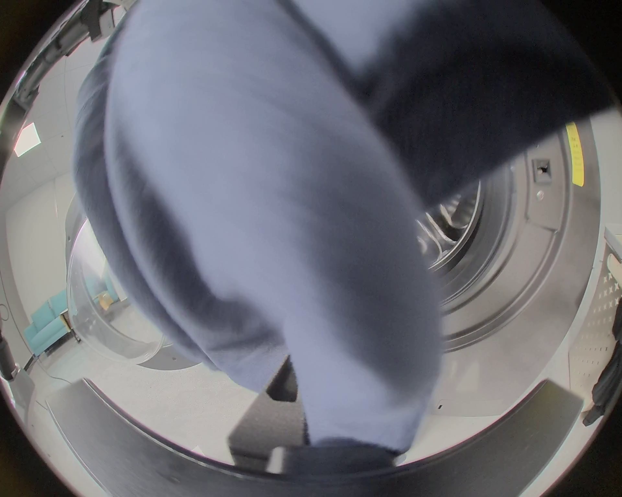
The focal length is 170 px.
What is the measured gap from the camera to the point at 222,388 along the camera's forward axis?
1.396 feet

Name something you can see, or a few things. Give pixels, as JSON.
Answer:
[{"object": "cloth", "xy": [260, 194]}]

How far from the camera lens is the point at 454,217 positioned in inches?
13.34

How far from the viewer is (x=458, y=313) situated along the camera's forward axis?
0.14 metres

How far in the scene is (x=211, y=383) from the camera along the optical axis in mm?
445

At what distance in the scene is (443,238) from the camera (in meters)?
0.36

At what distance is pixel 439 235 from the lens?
0.36m

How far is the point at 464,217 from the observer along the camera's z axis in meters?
0.33

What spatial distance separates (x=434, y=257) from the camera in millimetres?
387
